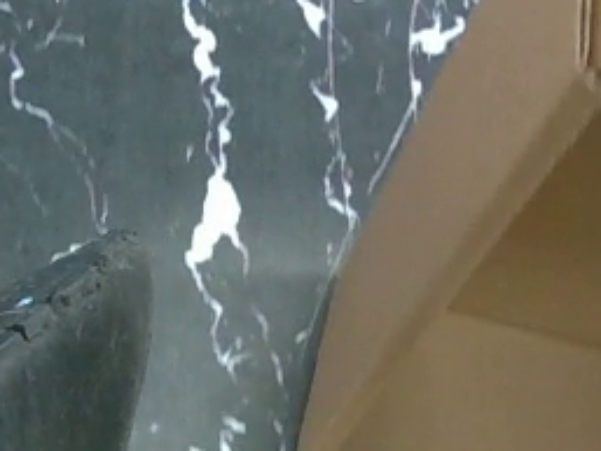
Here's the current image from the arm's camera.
Between the spot at pixel (412, 255) and the spot at pixel (242, 251), the lens is nearest to the spot at pixel (412, 255).
When the spot at pixel (499, 92) and the spot at pixel (106, 24) are compared by distance to the camera, the closer is the spot at pixel (499, 92).
From the lens, the spot at pixel (274, 22) is about 33.1 centimeters away.
Looking through the camera, the spot at pixel (57, 202) is about 29.5 centimeters away.
The spot at pixel (99, 47) lies at roughly 31.7 centimeters from the camera.
The spot at pixel (412, 255) and the spot at pixel (499, 92) sit about 4.8 centimeters from each other.
